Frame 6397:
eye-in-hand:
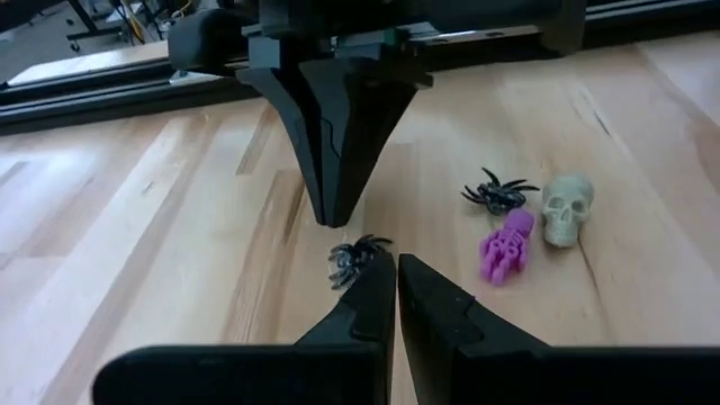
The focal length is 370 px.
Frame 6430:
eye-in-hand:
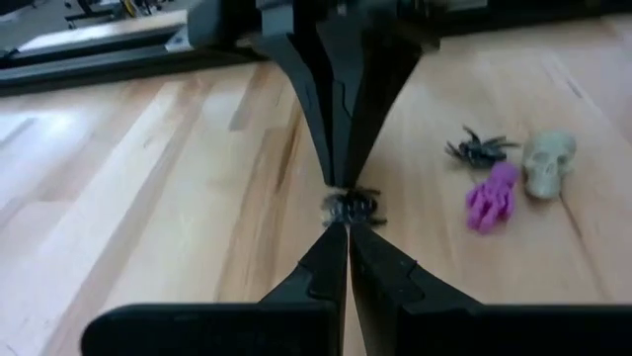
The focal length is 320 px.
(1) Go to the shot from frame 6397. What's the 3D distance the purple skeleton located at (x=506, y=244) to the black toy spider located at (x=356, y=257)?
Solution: Approx. 0.064 metres.
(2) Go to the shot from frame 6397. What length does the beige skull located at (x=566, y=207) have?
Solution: Approx. 0.030 metres.
